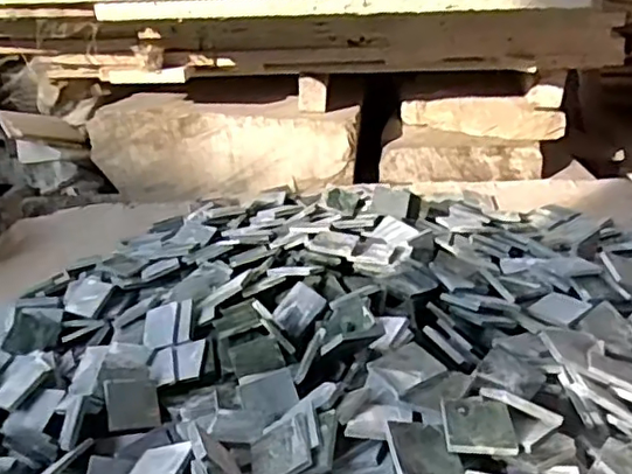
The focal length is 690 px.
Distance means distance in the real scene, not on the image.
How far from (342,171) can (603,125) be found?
2.694 feet

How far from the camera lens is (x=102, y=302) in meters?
0.806

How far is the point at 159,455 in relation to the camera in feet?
1.784

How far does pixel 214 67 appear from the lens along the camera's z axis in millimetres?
1025

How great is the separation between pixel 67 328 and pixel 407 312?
0.393 m

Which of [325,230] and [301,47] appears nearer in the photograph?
[325,230]

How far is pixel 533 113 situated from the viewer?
1.065 metres

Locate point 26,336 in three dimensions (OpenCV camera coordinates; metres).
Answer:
(-0.321, 0.111, 0.757)

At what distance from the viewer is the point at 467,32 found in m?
0.942

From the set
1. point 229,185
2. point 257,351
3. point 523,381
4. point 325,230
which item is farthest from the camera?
point 229,185

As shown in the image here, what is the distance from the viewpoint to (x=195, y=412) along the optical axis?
0.624 m

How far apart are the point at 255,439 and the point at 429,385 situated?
0.470 ft

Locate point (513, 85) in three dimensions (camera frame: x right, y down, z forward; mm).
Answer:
(324, -249, 1128)

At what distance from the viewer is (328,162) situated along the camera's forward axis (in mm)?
1083

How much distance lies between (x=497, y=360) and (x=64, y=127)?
2.863ft

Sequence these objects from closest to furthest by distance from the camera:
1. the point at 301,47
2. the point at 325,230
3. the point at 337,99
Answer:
1. the point at 325,230
2. the point at 301,47
3. the point at 337,99

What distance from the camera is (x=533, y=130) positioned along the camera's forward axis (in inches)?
42.53

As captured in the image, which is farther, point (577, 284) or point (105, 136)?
point (105, 136)

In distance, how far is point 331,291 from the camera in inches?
28.33

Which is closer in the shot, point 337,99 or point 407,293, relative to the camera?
point 407,293

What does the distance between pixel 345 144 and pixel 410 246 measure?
0.312 metres

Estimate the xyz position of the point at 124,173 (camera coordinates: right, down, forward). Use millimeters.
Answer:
(-316, -105, 1126)

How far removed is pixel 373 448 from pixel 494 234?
42.6 centimetres
